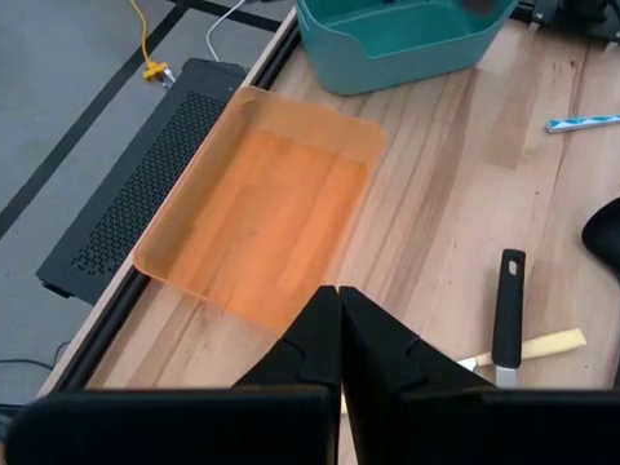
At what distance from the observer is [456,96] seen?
57.3cm

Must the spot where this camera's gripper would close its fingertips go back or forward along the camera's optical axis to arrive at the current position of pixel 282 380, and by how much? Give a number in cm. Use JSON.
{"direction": "back", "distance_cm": 4.9}

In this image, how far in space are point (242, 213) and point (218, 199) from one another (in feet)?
0.12

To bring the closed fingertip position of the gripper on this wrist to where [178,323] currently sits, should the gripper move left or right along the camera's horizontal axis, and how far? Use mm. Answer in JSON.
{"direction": "left", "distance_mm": 149}

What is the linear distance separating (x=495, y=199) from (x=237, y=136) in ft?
1.07

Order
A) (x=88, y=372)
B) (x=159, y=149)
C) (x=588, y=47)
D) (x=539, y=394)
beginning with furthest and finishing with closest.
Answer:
1. (x=159, y=149)
2. (x=588, y=47)
3. (x=88, y=372)
4. (x=539, y=394)

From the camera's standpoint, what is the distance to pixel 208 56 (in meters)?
1.80

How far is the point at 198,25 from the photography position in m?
1.89

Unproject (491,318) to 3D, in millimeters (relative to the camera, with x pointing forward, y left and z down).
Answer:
(443, -191, 91)

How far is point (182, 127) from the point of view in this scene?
0.77 meters

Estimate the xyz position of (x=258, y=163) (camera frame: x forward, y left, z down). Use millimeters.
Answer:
(532, 65, -88)

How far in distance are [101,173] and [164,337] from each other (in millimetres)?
1307

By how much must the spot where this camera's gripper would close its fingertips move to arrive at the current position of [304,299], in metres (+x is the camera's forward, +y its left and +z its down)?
(0.347, 0.014, 0.052)

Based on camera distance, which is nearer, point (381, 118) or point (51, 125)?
point (381, 118)

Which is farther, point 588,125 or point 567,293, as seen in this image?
point 588,125

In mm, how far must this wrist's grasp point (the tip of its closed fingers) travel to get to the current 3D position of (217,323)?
361

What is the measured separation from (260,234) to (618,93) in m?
0.52

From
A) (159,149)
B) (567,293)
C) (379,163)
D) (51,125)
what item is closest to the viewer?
(567,293)

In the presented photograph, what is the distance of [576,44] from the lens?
61.0cm

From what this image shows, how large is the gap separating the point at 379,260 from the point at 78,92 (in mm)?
1743

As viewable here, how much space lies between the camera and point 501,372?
39.9 centimetres

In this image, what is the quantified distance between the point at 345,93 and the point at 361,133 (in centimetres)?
9.1

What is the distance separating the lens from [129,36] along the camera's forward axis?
73.13 inches

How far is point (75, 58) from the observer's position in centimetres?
180.7

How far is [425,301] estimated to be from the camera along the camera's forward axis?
17.80 inches

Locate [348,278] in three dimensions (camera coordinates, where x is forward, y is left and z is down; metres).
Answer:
(0.465, -0.042, 0.051)

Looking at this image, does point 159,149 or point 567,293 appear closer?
point 567,293
